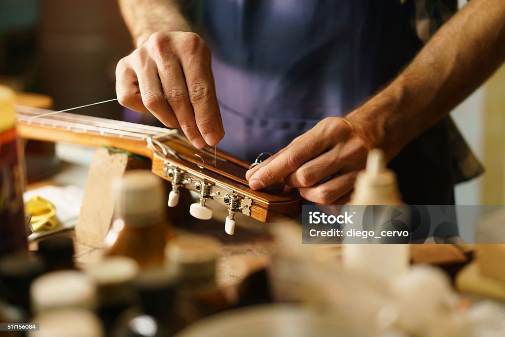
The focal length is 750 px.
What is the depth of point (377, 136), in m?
1.102
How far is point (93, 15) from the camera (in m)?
1.297
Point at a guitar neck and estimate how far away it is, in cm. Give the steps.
Position in the image: (164, 159)
Edge pixels: (18, 106), (299, 203)
Apparent size = sqrt((299 - 18)^2 + (203 - 106)^2) = 297 px
Physical size: about 42.5 cm
Distance from the camera = focal length * physical size / apparent size = 750 * 42.5 / 297 = 107.3 cm
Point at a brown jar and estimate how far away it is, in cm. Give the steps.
Position in the image: (139, 219)
Edge pixels: (139, 169), (140, 267)
Apparent size = sqrt((140 - 139)^2 + (267 - 169)^2) = 98 px
Physical size: about 8.8 cm
Distance from the camera = focal length * physical size / apparent size = 750 * 8.8 / 98 = 67.3 cm
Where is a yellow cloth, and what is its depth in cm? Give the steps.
Position in the image: (41, 213)
Edge pixels: (32, 198), (51, 229)
Apparent size = sqrt((51 - 32)^2 + (229 - 198)^2) = 36 px
Physical size: about 5.0 cm
Distance from the camera = focal length * physical size / apparent size = 750 * 5.0 / 36 = 104.2 cm
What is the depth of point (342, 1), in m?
1.232
